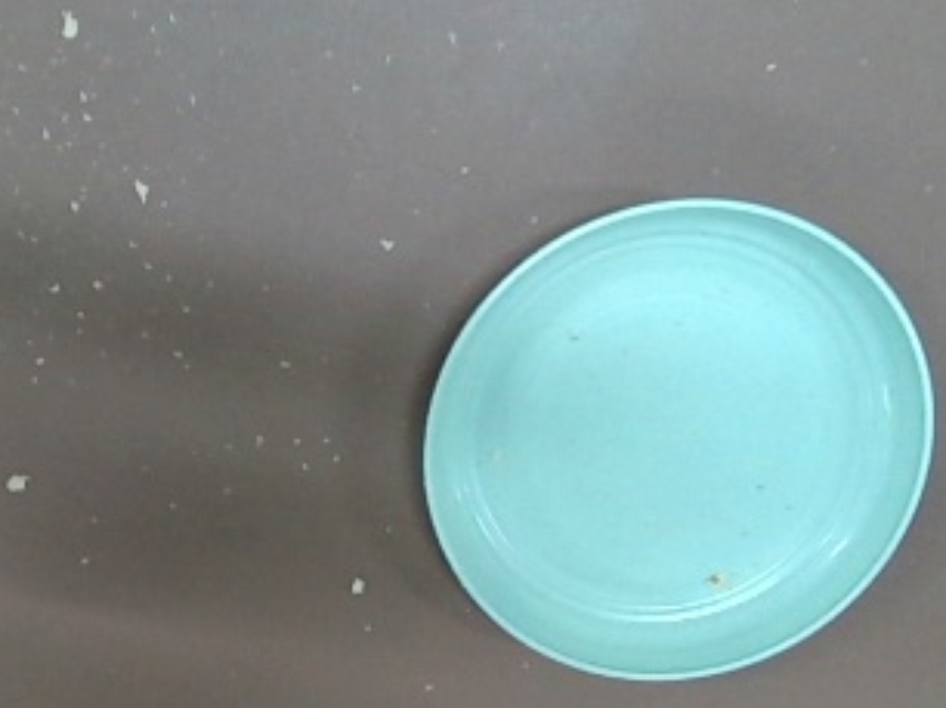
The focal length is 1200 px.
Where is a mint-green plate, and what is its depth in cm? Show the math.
Position in the image: (684, 418)
Endpoints: (447, 556), (911, 323)
Span in pixels = √((911 - 447)² + (556 - 323)²) = 519 px
Actual span ≈ 19.9 cm
Depth = focal length · actual span / span in pixels = 1200 · 19.9 / 519 = 46.0 cm
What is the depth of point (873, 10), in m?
0.437
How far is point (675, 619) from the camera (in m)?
0.510
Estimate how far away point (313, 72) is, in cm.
45.2
